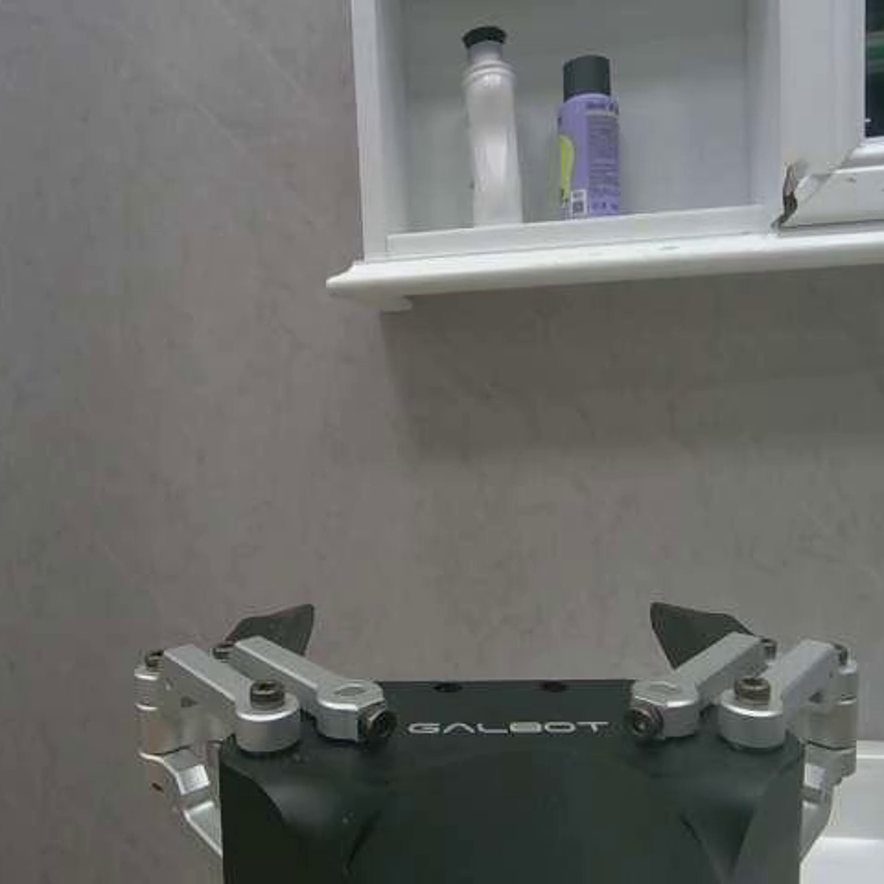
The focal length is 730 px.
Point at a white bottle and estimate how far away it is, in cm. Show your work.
Location: (488, 127)
Opposite edges: (467, 129), (513, 126)
Apparent span = √((513 − 467)² + (129 − 126)²) = 46 px
Real span ≈ 3.2 cm
Distance from the camera = focal length × real span / apparent span = 730 × 3.2 / 46 = 50.8 cm
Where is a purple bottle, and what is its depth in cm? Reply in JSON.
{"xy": [588, 135], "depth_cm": 49.2}
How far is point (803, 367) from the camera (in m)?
0.54
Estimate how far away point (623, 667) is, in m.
0.59
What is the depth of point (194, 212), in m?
0.61
